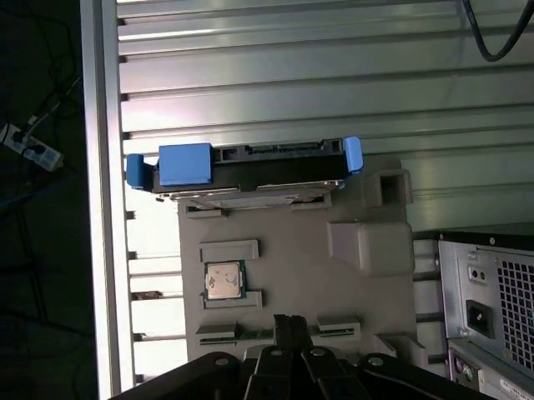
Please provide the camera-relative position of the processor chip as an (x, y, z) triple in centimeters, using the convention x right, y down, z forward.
(-4.0, 6.5, 30.3)
